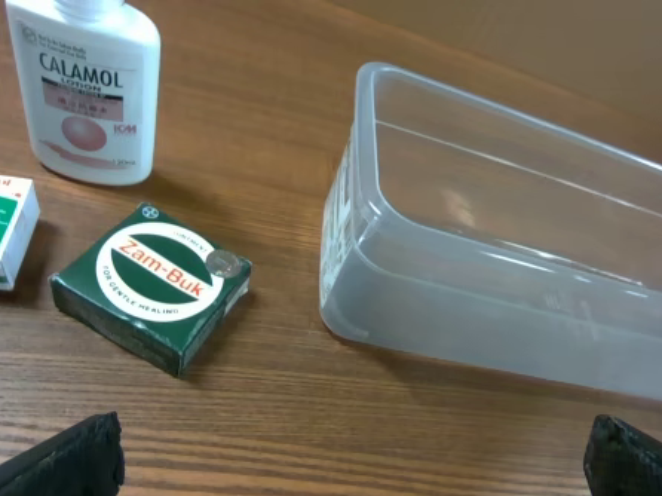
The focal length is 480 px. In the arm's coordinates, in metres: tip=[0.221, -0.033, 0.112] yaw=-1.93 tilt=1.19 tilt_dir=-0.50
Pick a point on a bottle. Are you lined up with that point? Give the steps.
Bottle: at (86, 43)
Where the gripper would land, going straight down: below the picture
Offset right in the picture ≈ -0.111 m
Offset up in the picture ≈ 0.172 m
Picture right, in the arm's axes = (cos(yaw), sin(yaw)) = (cos(-1.93), sin(-1.93)) = (-0.352, -0.936)
Picture up, in the arm's axes = (-sin(yaw), cos(yaw)) = (0.936, -0.352)
Move = offset right × picture right + offset up × picture up = -0.111 × (-0.352, -0.936) + 0.172 × (0.936, -0.352) = (0.200, 0.043) m
Target = tip + move = (0.221, -0.033) + (0.200, 0.043) = (0.421, 0.010) m
Distance to move = √(0.200² + 0.043²) = 0.205 m
Lined up (within 0.02 m)? 0.205 ≥ 0.02, so no
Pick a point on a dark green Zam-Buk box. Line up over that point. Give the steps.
Dark green Zam-Buk box: at (153, 287)
Where the gripper would land, going straight down: below the picture
Offset right in the picture ≈ -0.060 m
Offset up in the picture ≈ 0.097 m
Picture right, in the arm's axes = (cos(yaw), sin(yaw)) = (cos(-1.93), sin(-1.93)) = (-0.352, -0.936)
Picture up, in the arm's axes = (-sin(yaw), cos(yaw)) = (0.936, -0.352)
Move = offset right × picture right + offset up × picture up = -0.060 × (-0.352, -0.936) + 0.097 × (0.936, -0.352) = (0.112, 0.022) m
Target = tip + move = (0.221, -0.033) + (0.112, 0.022) = (0.333, -0.011) m
Distance to move = √(0.112² + 0.022²) = 0.114 m
Lined up before the move (within 0.02 m)? 0.114 ≥ 0.02, so no
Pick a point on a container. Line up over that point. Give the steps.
Container: at (625, 260)
Where the gripper would land, going straight down: below the picture
Offset right in the picture ≈ 0.277 m
Offset up in the picture ≈ 0.230 m
Picture right, in the arm's axes = (cos(yaw), sin(yaw)) = (cos(-1.93), sin(-1.93)) = (-0.352, -0.936)
Picture up, in the arm's axes = (-sin(yaw), cos(yaw)) = (0.936, -0.352)
Move = offset right × picture right + offset up × picture up = 0.277 × (-0.352, -0.936) + 0.230 × (0.936, -0.352) = (0.118, -0.340) m
Target = tip + move = (0.221, -0.033) + (0.118, -0.340) = (0.339, -0.373) m
Distance to move = √(0.118² + (-0.340)²) = 0.360 m
Lined up before the move (within 0.02 m)? 0.360 ≥ 0.02, so no
